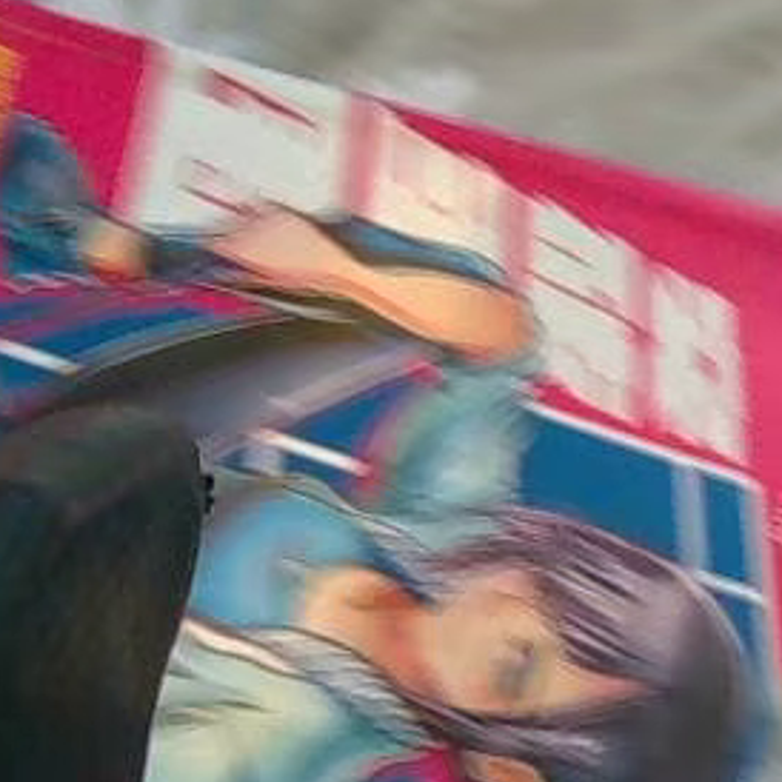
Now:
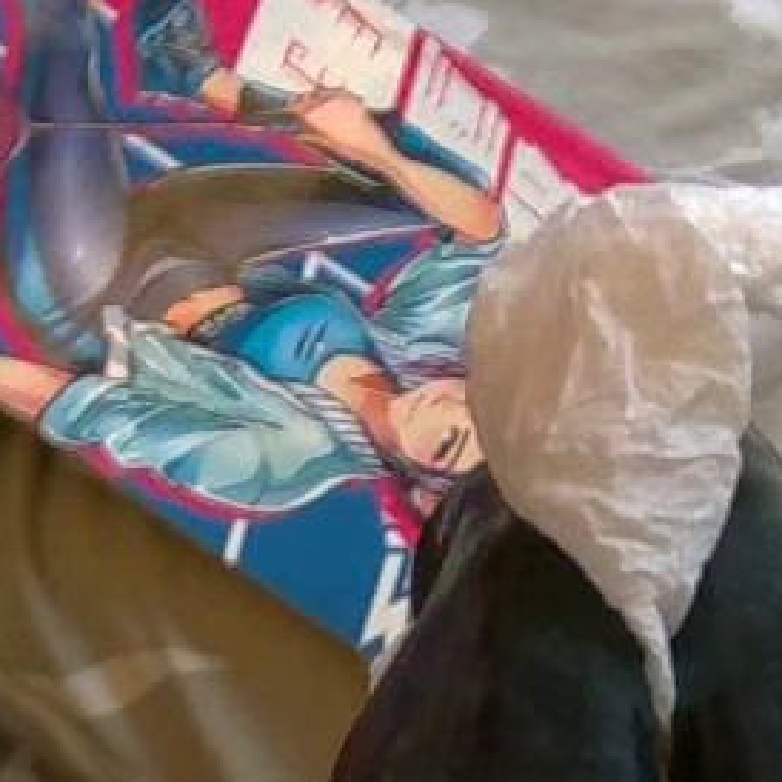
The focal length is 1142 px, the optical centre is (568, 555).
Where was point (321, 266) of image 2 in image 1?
[279, 450]
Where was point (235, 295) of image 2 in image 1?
hidden
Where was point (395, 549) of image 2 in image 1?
out of view
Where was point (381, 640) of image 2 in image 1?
out of view
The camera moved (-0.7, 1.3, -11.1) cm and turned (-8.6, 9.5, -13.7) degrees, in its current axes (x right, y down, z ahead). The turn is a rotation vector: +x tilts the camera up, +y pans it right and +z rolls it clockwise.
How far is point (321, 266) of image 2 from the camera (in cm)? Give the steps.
Same point in image 1: (279, 450)
Lens distortion: small
Corrected for the turn = (279, 450) rotated by (8.6, -9.5, 13.7) degrees = (114, 167)
Disparity in x = 114 - 321 = -207 px
Pixels from centre = 114 - 568 = -454 px
Depth = (focal length * move right - pixels from centre * move ahead) / disparity = (1142 * (-0.7) - (-454) * (-11.1)) / (-207) = (-799.4 - 5039.4) / (-207) = -5838.8 / (-207) = 28.2 cm
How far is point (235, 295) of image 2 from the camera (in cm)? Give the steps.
Same point in image 1: hidden, so can't triangulate
Depth by eye ~ 27.5 cm
